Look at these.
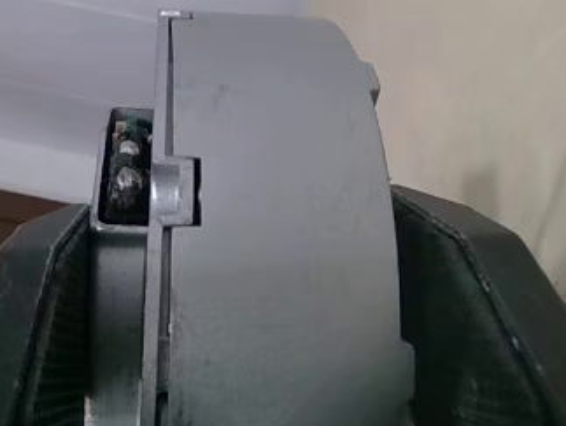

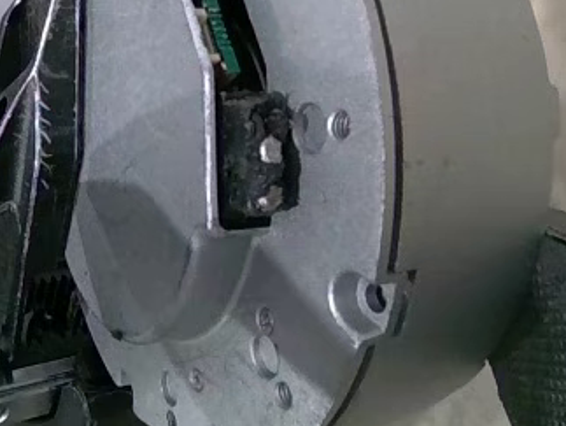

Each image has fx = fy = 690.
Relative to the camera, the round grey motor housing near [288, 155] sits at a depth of 8.1 cm.
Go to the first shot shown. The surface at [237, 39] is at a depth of 10.2 cm.
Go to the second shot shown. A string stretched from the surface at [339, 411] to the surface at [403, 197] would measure 2.6 cm.
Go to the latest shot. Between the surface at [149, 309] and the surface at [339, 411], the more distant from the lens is the surface at [149, 309].
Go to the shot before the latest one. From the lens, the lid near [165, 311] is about 7.7 cm away.
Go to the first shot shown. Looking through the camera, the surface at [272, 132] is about 8.8 cm away.
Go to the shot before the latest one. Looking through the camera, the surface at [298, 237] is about 8.1 cm away.
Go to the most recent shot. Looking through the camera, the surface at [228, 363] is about 9.6 cm away.
